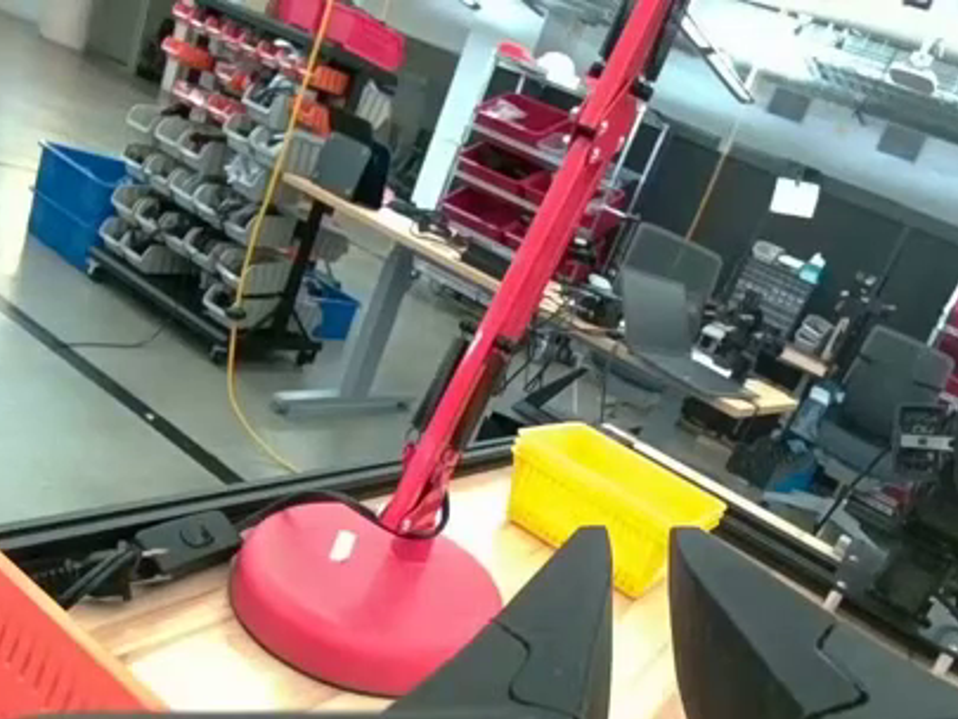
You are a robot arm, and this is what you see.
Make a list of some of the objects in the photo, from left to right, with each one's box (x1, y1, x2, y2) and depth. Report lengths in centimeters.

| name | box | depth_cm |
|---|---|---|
| blue plastic crate | [28, 194, 99, 270] | 324.2 |
| blue plastic crate | [35, 142, 125, 227] | 319.9 |
| red desk lamp | [229, 0, 686, 695] | 38.3 |
| wooden desk | [272, 175, 797, 419] | 305.3 |
| blue plastic crate | [298, 286, 360, 341] | 345.8 |
| red storage bin | [442, 187, 523, 244] | 290.0 |
| red storage bin | [459, 142, 551, 203] | 288.2 |
| yellow plastic basket | [509, 423, 726, 598] | 57.1 |
| laptop | [620, 267, 750, 397] | 215.9 |

